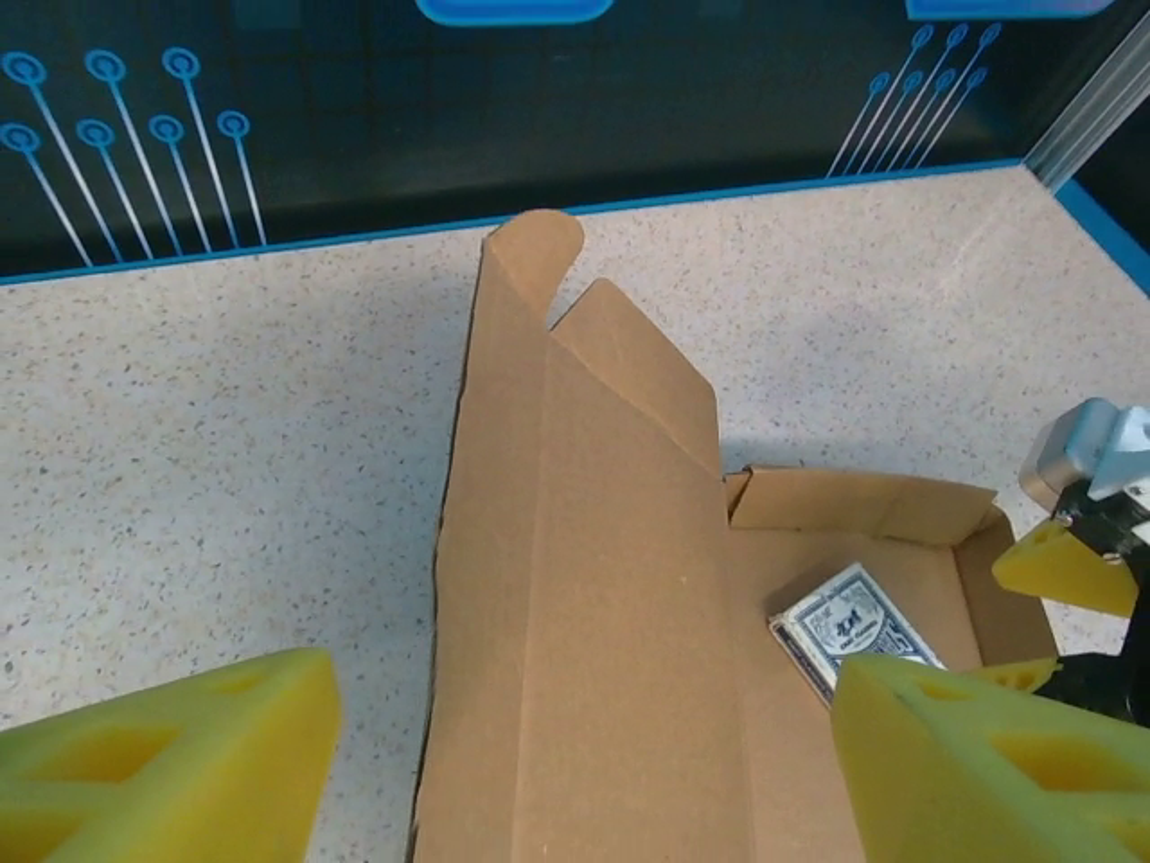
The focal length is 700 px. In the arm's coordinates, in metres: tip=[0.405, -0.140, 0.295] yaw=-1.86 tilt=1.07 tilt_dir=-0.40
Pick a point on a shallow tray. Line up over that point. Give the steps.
Shallow tray: at (899, 540)
Spot straight below the gripper: (466, 830)
Error right in the image ≈ 0.260 m
Error up in the image ≈ 0.168 m
Image right, in the arm's axes = (cos(yaw), sin(yaw)) = (cos(-1.86), sin(-1.86)) = (-0.285, -0.958)
Image up, in the arm's axes = (-sin(yaw), cos(yaw)) = (0.958, -0.285)
Move = error right * image right + error up * image up = 0.260 * (-0.285, -0.958) + 0.168 * (0.958, -0.285) = (0.087, -0.297) m
Goal = tip + move = (0.405, -0.140) + (0.087, -0.297) = (0.492, -0.437) m
Distance to move = sqrt(0.087^2 + (-0.297)^2) = 0.309 m
Lined up already (within 0.02 m)? 0.309 >= 0.02, so no
